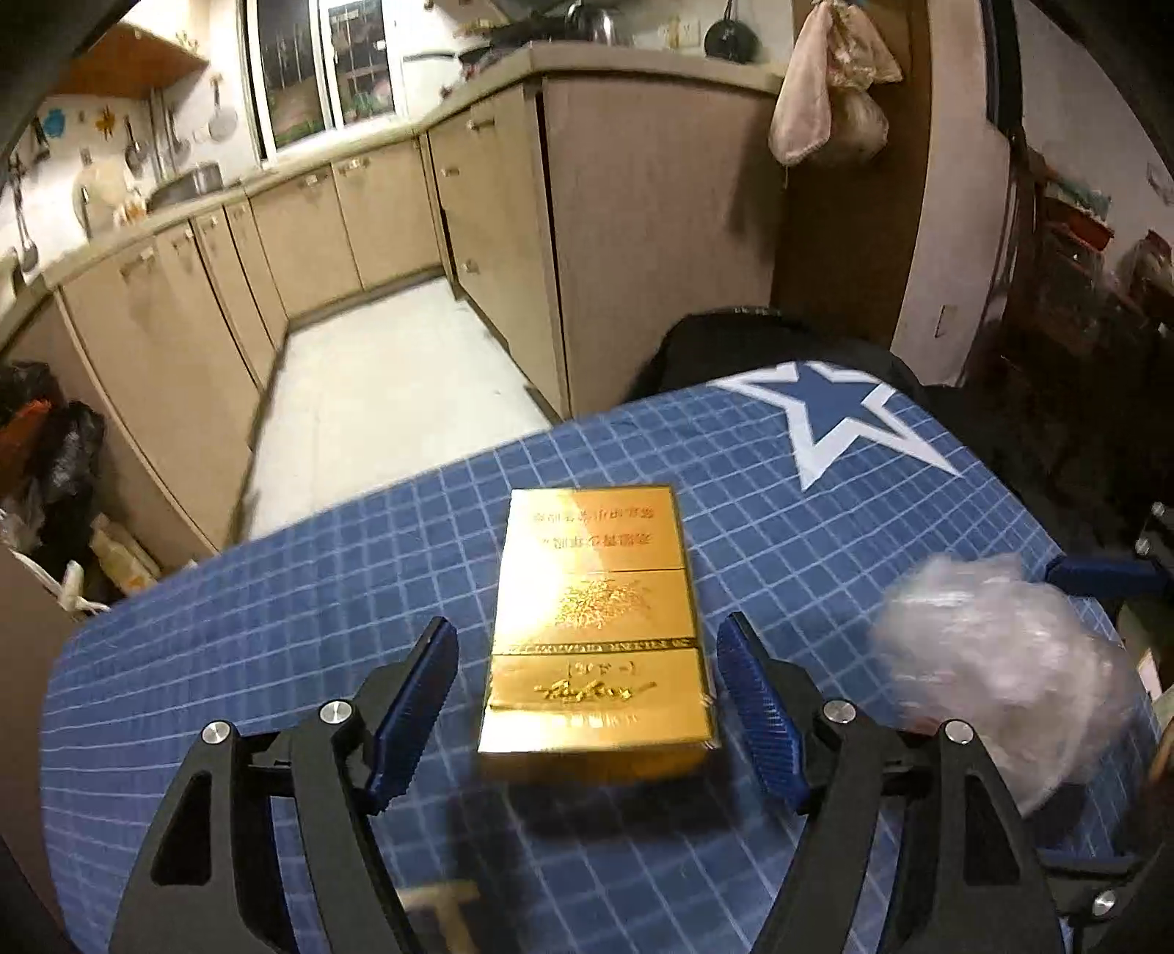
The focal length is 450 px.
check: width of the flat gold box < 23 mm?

no

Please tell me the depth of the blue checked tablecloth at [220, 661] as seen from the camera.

approx. 130 mm

